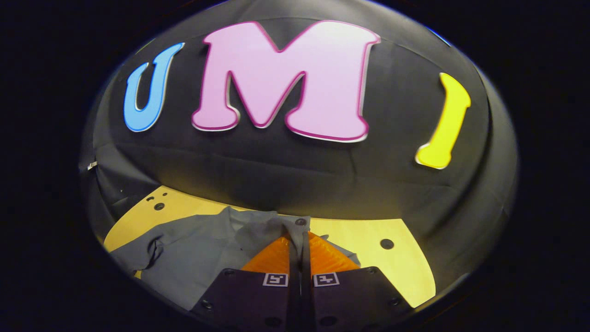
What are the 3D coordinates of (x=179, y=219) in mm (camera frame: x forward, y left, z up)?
(289, 319, -156)

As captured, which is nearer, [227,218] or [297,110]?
[297,110]

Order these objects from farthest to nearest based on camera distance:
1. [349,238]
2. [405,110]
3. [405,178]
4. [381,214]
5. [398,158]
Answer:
1. [381,214]
2. [349,238]
3. [405,178]
4. [398,158]
5. [405,110]

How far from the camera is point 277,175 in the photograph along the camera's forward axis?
0.983 ft

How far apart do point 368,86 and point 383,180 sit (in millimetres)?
232

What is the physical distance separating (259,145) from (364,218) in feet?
1.264

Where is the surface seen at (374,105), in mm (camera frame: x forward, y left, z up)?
(182, -120, 111)

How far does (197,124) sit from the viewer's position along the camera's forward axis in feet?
0.705

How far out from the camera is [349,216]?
0.393 meters

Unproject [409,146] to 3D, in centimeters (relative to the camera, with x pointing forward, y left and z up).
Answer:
(22.6, -22.4, 5.1)

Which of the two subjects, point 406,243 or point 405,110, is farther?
point 406,243

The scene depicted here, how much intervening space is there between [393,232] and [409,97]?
1.295 ft

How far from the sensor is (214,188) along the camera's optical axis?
0.358 meters

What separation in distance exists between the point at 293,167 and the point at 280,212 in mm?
195

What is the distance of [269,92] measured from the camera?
0.177m

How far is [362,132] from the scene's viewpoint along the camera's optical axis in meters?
0.214

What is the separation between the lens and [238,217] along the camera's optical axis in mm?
345

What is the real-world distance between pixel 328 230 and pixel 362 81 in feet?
1.232

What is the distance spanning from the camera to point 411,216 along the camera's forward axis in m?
0.379

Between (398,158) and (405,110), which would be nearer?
(405,110)

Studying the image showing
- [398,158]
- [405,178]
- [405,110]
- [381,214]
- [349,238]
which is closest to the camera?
[405,110]

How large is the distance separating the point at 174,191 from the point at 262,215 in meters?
0.380

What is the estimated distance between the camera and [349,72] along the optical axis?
0.484 feet
